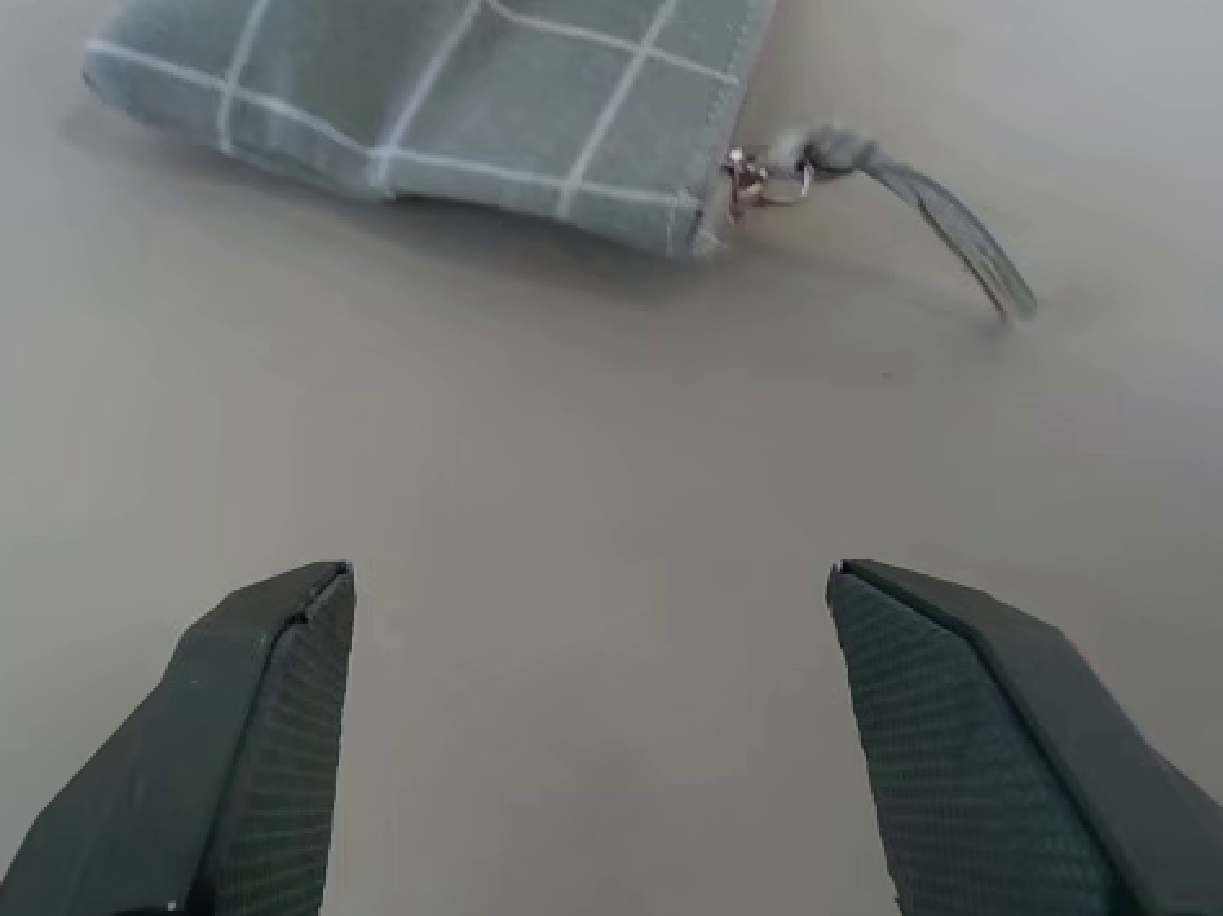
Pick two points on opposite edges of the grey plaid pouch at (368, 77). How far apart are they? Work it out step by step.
Real span ~ 11.5 cm
Endpoints: (86, 77), (745, 77)
Span in pixels = 745 - 86 = 659 px
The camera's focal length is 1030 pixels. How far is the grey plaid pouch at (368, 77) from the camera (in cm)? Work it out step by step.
Distance from the camera = focal length * real span / span in pixels = 1030 * 11.5 / 659 = 18.0 cm
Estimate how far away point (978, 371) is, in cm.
15.8
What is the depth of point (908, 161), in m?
0.186
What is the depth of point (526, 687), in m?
0.114
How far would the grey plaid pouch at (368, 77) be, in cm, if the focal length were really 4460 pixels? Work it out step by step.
Distance from the camera = focal length * real span / span in pixels = 4460 * 11.5 / 659 = 77.8 cm
